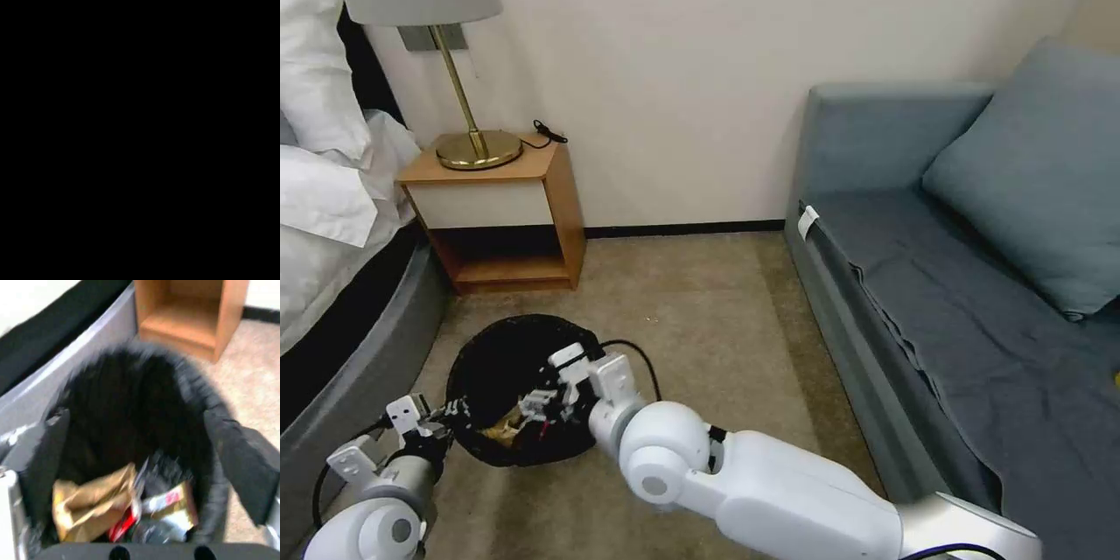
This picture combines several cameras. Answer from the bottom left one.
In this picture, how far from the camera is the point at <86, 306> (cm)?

Approximately 73.6 centimeters

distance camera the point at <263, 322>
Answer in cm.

Approximately 93.6 centimeters

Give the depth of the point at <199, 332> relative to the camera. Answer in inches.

Approximately 33.7 inches

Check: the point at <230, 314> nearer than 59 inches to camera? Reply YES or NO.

YES

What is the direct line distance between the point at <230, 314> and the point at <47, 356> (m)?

Approximately 0.743 meters

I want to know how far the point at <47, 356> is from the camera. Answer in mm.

Approximately 655 millimeters

